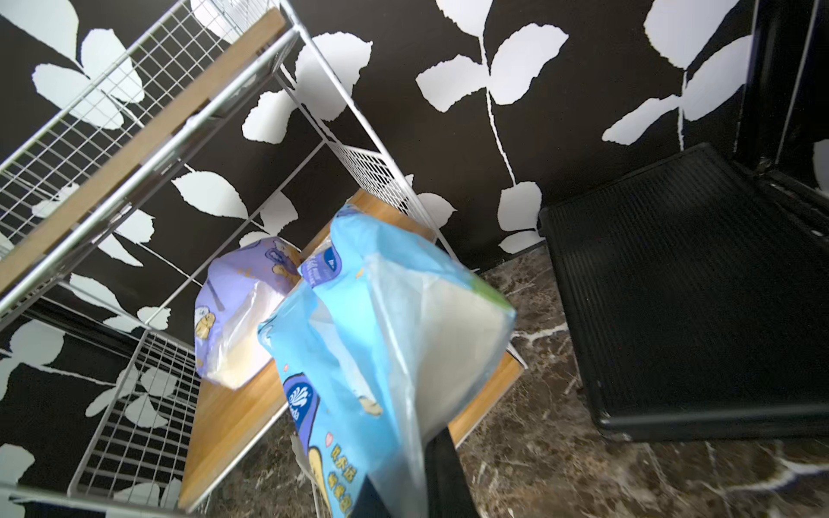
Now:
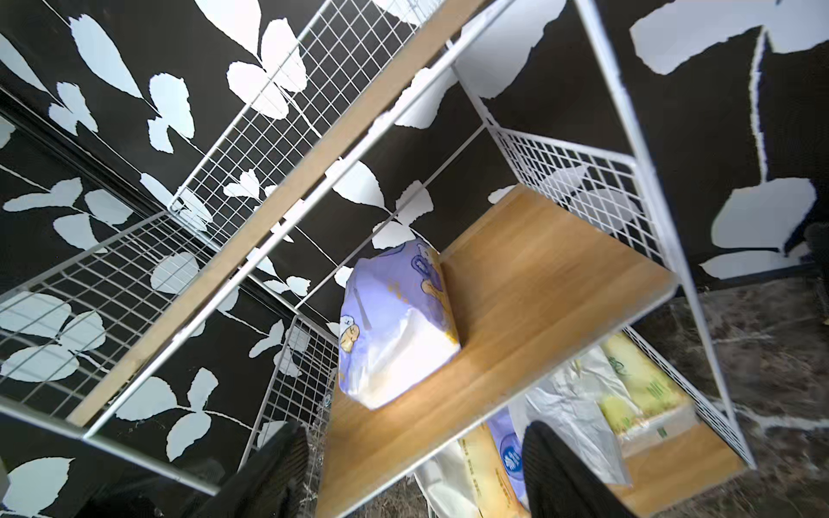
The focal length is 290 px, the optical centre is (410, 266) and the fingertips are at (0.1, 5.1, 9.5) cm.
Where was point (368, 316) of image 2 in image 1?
[221, 299]
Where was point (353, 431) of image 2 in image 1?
[217, 417]
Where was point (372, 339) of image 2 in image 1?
[227, 320]
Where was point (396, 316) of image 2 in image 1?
[246, 291]
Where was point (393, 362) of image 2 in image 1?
[250, 334]
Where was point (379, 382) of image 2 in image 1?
[238, 355]
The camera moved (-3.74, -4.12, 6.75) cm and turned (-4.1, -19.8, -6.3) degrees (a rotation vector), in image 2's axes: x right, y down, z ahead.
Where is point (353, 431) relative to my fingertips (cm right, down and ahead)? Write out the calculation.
Match in image 1: (217, 417)
Lens distortion: small
With the camera's turn undone = (217, 417) rotated by (4.1, 19.8, 6.3) degrees = (331, 359)
Parallax in y = 359 - 431 = -72 px
Pixels from centre = 359 - 266 = 93 px
Depth = (focal length × move down - pixels from centre × move ahead) / parallax = (290 × (-4.12) - 93 × 6.75) / (-72) = (-1194.8 - 627.75) / (-72) = -1822.55 / (-72) = 25.3 cm
Right of the camera ≈ -4.9 cm
Down from the camera ≈ 13.4 cm
From the fingertips = (right, down, depth) - fingertips = (-4.9, 13.4, 25.3) - (0.1, 5.1, 9.5) = (-5.0, 8.3, 15.8) cm
Between the fingers? no
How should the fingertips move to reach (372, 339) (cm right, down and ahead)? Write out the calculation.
Match in image 1: (227, 320)
Lens distortion: small
With the camera's turn undone = (227, 320) rotated by (4.1, 19.8, 6.3) degrees = (344, 280)
Parallax in y = 280 - 339 = -59 px
Pixels from centre = 280 - 266 = 14 px
Depth = (focal length × move down - pixels from centre × move ahead) / parallax = (290 × (-4.12) - 14 × 6.75) / (-59) = (-1194.8 - 94.5) / (-59) = -1289.3 / (-59) = 21.9 cm
Right of the camera ≈ -2.8 cm
Down from the camera ≈ 5.1 cm
From the fingertips = (right, down, depth) - fingertips = (-2.8, 5.1, 21.9) - (0.1, 5.1, 9.5) = (-2.9, 0.0, 12.4) cm
Between the fingers? no
